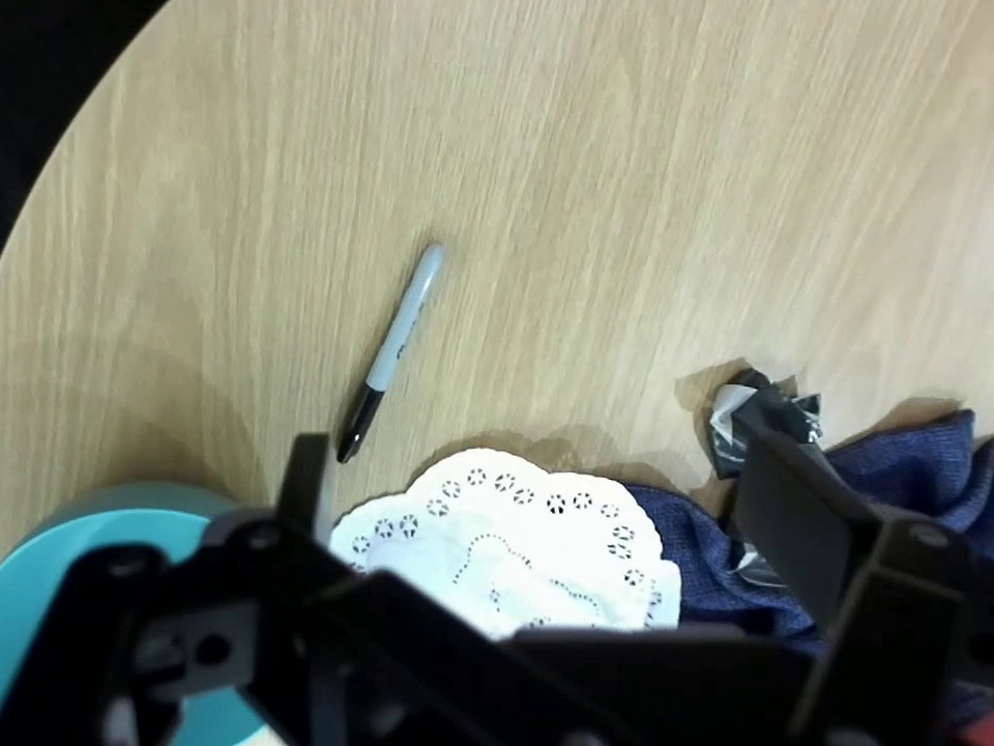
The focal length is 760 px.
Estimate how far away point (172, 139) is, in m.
0.360
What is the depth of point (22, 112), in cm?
102.8
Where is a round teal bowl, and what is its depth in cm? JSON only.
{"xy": [28, 576], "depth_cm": 39.7}
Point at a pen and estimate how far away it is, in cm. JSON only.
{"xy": [429, 265], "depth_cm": 39.4}
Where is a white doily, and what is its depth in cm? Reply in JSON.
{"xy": [525, 545], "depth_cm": 47.1}
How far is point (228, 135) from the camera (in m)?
0.363
